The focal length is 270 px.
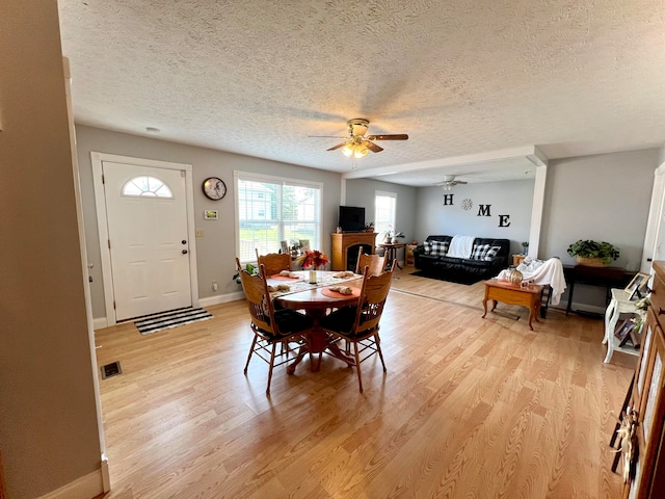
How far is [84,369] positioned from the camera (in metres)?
1.27

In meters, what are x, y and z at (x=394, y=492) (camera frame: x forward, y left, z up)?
(1.38, -0.32, -1.24)

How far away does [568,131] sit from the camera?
292cm

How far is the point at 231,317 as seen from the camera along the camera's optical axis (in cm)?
366

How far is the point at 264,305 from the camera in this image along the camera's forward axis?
7.05ft

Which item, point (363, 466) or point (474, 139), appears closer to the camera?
point (363, 466)

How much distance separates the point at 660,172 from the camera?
3279 mm

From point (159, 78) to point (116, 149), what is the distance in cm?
183

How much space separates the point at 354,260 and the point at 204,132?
12.8ft

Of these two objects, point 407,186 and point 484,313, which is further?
point 407,186

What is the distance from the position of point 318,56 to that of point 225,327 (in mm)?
2987

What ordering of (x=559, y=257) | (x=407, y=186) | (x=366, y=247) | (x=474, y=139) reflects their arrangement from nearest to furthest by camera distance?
1. (x=474, y=139)
2. (x=559, y=257)
3. (x=366, y=247)
4. (x=407, y=186)

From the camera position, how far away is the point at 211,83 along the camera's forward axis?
2004 millimetres

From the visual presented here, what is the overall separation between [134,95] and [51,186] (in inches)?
59.9

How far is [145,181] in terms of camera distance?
3.46 meters

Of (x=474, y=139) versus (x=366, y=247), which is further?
(x=366, y=247)

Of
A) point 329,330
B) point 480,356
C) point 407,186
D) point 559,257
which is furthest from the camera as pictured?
point 407,186

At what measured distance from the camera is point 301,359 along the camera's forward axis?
8.61 feet

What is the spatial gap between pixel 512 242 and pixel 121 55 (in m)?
7.75

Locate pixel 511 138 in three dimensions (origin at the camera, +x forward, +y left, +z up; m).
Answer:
(3.24, -2.15, 1.33)

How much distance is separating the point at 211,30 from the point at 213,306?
354cm

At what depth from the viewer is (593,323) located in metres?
3.64

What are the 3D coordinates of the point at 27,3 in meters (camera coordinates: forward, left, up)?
(1.02, 1.16, 0.93)
